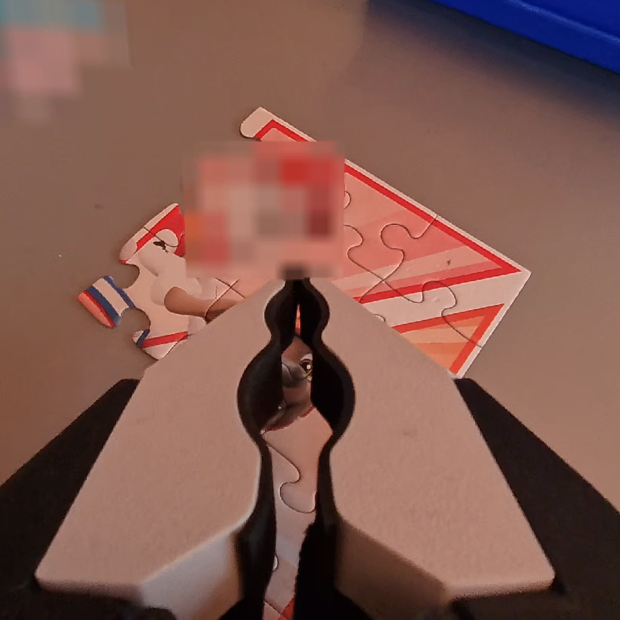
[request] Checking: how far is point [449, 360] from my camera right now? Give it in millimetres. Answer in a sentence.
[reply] Point [449, 360] is at a depth of 174 mm.
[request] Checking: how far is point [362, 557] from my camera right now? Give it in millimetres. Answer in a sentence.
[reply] Point [362, 557] is at a depth of 69 mm.
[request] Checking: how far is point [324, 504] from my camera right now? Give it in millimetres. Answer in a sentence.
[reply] Point [324, 504] is at a depth of 74 mm.
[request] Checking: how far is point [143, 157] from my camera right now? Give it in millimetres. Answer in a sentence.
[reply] Point [143, 157] is at a depth of 203 mm.
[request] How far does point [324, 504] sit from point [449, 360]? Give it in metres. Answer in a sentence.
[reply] The distance of point [449, 360] from point [324, 504] is about 0.109 m.
